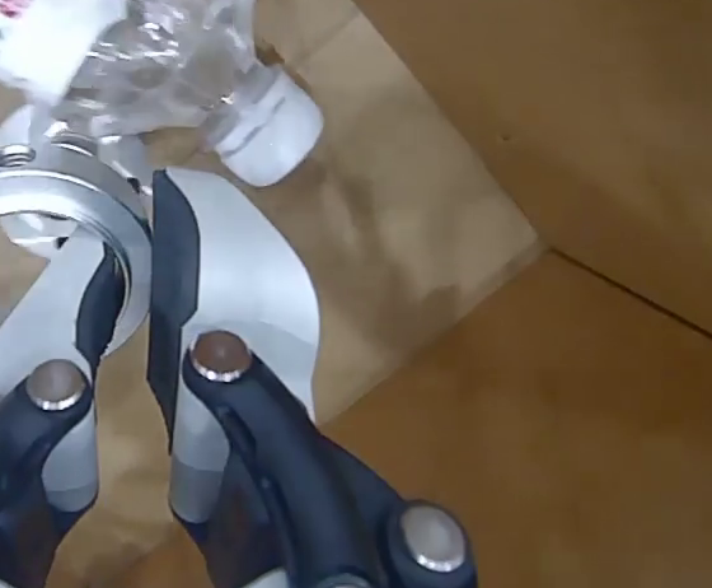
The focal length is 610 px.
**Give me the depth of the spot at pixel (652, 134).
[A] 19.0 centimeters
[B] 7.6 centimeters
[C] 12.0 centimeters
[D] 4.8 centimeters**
[C]

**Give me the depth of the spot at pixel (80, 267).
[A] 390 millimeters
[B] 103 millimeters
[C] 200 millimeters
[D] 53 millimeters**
[B]

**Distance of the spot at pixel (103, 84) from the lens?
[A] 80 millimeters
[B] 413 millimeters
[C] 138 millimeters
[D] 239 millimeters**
[C]

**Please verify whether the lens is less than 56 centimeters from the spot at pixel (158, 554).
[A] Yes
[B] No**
[A]

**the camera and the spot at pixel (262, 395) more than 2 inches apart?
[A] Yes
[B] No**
[A]

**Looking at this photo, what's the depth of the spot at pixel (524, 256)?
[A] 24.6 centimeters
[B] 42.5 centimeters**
[A]

